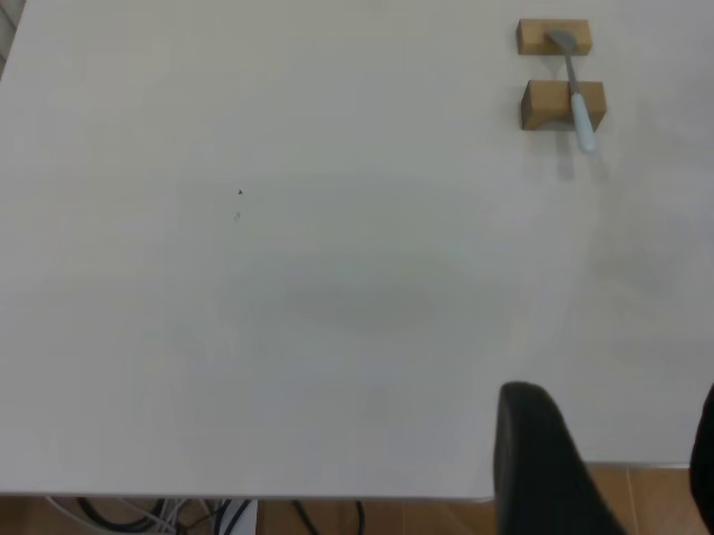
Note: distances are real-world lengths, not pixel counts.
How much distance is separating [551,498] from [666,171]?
530 mm

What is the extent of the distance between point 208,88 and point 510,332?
0.33m

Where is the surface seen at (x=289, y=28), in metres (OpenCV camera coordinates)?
(-0.068, -0.224, 0.622)

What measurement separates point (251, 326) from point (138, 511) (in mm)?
1169

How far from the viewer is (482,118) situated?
22.81 inches

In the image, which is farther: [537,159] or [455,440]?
[537,159]

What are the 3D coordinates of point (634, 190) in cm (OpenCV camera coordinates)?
(21.5, -6.8, 54.8)

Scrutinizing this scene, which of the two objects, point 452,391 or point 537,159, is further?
point 537,159

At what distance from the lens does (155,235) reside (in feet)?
1.73

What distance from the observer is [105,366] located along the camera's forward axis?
1.577 feet

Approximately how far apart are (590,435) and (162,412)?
0.950ft

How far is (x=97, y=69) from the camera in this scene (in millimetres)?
598

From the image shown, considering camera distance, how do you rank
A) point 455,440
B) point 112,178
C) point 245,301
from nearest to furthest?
point 455,440 < point 245,301 < point 112,178

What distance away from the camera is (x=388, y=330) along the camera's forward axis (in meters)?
0.49

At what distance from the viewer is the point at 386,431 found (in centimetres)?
46.2

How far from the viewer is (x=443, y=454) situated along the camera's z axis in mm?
456

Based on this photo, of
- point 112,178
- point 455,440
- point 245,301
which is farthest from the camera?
point 112,178

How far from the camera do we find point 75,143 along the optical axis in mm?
564

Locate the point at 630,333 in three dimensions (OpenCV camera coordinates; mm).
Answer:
(191, 42, 493)

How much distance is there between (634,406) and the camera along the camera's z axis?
1.544 feet

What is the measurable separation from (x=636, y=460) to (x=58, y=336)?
0.41 metres

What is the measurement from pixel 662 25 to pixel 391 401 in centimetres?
43.4

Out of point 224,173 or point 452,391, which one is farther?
point 224,173
